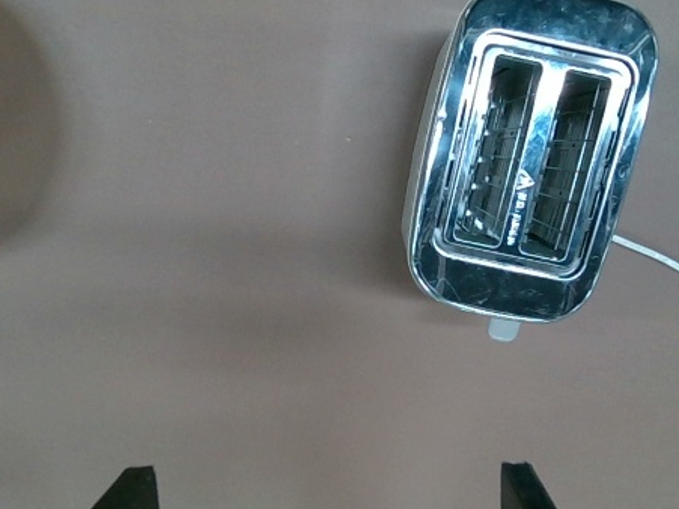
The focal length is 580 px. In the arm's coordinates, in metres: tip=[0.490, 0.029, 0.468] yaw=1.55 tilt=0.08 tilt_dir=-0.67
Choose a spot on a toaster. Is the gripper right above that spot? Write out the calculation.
Toaster: pixel (530, 148)
Spot straight below the gripper: (374, 239)
Gap right in the picture ≈ 0.122 m
Gap up in the picture ≈ 0.093 m
Picture right, in the arm's axes = (cos(yaw), sin(yaw)) = (cos(1.55), sin(1.55)) = (0.021, 1.000)
Picture up, in the arm's axes = (-sin(yaw), cos(yaw)) = (-1.000, 0.021)
Move = gap right · picture right + gap up · picture up = 0.122 · (0.021, 1.000) + 0.093 · (-1.000, 0.021) = (-0.090, 0.124) m
Target = tip + move = (0.490, 0.029) + (-0.090, 0.124) = (0.400, 0.153) m
Distance to move = √((-0.090)² + 0.124²) = 0.153 m
Lined up (within 0.02 m)? 0.153 ≥ 0.02, so no
